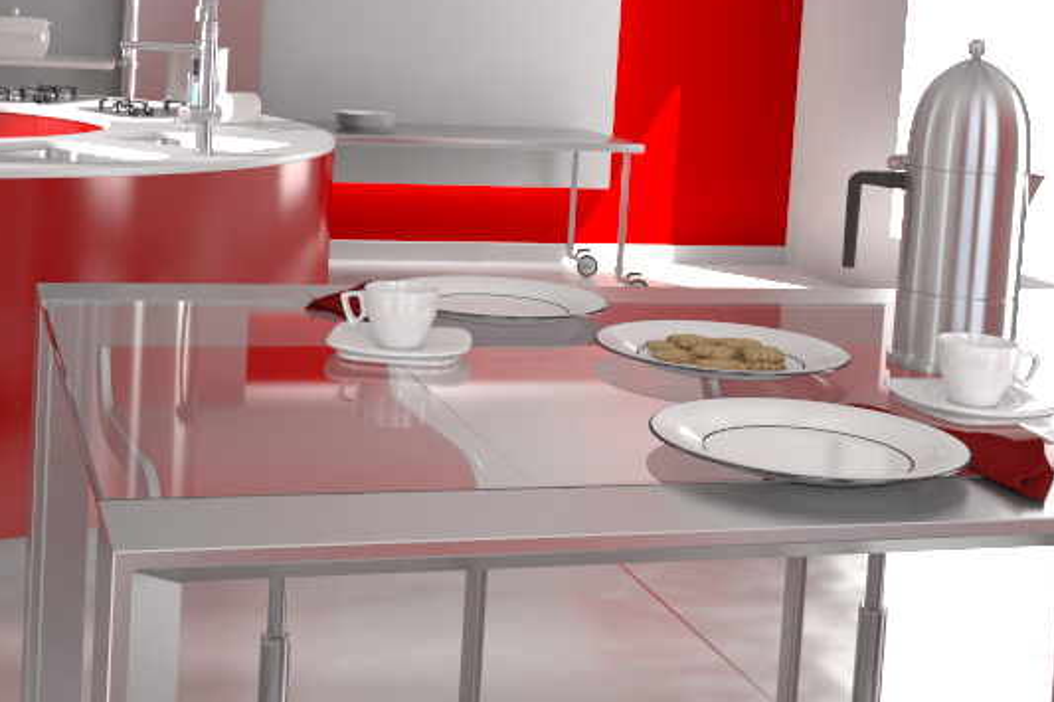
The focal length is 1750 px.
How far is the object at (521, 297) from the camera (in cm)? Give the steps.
Edges: (438, 294), (606, 305)
Physical size ≈ 16.0 cm
Apparent size = √((606 − 438)² + (305 − 294)²) = 168 px
Distance = focal length × physical size / apparent size = 1750 × 16.0 / 168 = 166.7 cm
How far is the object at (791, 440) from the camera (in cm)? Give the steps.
Edges: (650, 422), (968, 460)
Physical size ≈ 21.9 cm
Apparent size = √((968 − 650)² + (460 − 422)²) = 320 px
Distance = focal length × physical size / apparent size = 1750 × 21.9 / 320 = 119.8 cm
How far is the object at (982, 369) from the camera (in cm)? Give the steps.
Edges: (937, 362), (1040, 362)
Physical size ≈ 8.0 cm
Apparent size = 1040 − 937 = 103 px
Distance = focal length × physical size / apparent size = 1750 × 8.0 / 103 = 135.9 cm
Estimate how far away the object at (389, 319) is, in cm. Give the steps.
Edges: (342, 308), (437, 308)
Physical size ≈ 7.9 cm
Apparent size = 437 − 342 = 95 px
Distance = focal length × physical size / apparent size = 1750 × 7.9 / 95 = 145.5 cm
